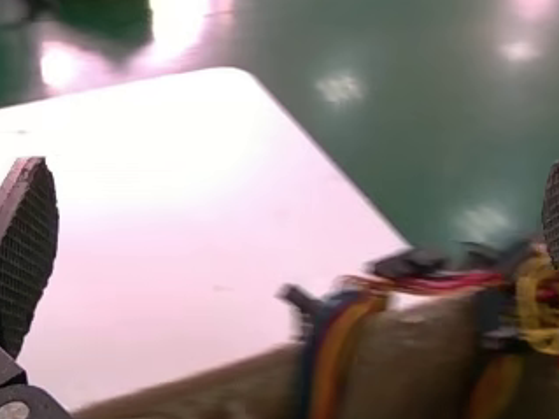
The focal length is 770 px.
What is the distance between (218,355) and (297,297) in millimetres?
281

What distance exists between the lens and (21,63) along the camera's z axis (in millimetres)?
2587

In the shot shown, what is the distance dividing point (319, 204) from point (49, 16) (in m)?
2.280

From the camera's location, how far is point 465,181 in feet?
7.179

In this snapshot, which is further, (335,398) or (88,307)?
(88,307)

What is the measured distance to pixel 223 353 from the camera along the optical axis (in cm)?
72.6

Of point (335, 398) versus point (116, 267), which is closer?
point (335, 398)

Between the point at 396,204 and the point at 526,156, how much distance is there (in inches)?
18.68

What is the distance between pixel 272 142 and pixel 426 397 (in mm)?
599

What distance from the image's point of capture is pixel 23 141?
0.981 meters

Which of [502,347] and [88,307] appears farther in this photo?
[88,307]

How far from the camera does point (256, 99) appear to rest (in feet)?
3.554

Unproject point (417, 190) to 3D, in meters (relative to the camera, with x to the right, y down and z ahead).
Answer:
(0.382, -0.057, 2.151)

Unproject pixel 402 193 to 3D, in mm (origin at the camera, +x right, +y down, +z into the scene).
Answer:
(336, -47, 2139)

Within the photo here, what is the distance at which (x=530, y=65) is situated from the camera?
2.708 meters

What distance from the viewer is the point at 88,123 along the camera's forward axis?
102.0 centimetres

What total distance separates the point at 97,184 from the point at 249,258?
22.3 centimetres

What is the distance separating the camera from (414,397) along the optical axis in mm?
439

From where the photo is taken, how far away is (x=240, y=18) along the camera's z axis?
2912 mm

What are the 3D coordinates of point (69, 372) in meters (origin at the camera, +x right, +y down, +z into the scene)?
(-0.192, 0.147, 0.703)

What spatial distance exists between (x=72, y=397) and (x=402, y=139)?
1.785m
